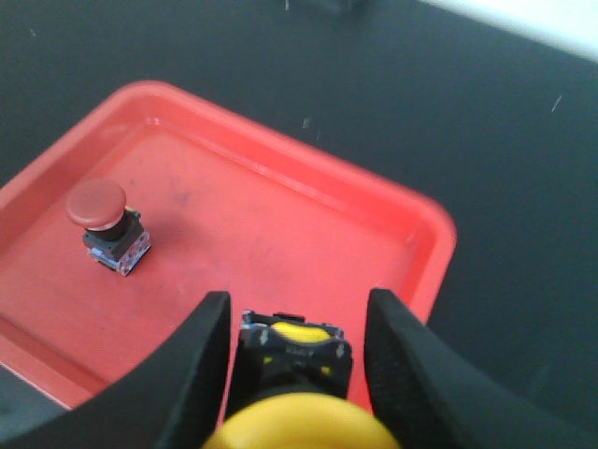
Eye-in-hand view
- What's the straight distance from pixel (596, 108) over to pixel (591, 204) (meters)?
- Approx. 0.149 m
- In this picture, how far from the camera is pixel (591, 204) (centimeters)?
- Approx. 44.9 cm
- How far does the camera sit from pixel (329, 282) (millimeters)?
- Approx. 375 mm
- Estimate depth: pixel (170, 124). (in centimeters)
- Approx. 45.2 cm
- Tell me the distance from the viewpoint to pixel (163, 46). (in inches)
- Approx. 20.9 in
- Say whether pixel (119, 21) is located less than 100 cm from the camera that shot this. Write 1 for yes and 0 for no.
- 1
